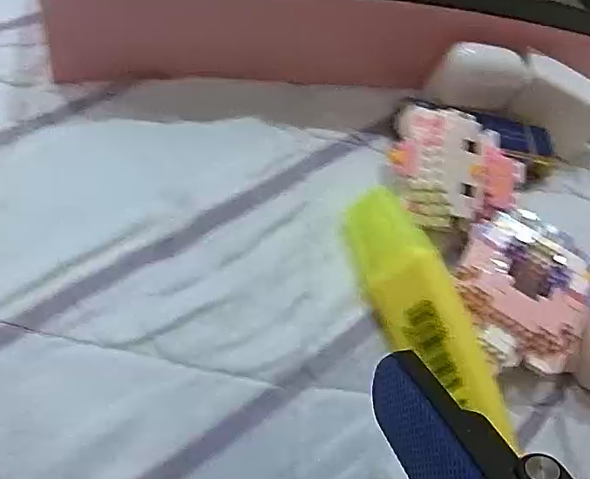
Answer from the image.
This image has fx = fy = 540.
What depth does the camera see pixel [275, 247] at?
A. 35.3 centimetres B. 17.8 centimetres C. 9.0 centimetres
B. 17.8 centimetres
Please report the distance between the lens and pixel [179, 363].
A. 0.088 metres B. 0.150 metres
B. 0.150 metres
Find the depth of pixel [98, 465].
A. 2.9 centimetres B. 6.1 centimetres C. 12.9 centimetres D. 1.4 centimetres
C. 12.9 centimetres
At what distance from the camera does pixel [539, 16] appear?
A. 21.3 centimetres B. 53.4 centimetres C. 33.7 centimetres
A. 21.3 centimetres
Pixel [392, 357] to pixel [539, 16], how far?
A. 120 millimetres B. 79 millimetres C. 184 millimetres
C. 184 millimetres
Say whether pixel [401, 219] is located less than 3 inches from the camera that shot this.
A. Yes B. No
B. No
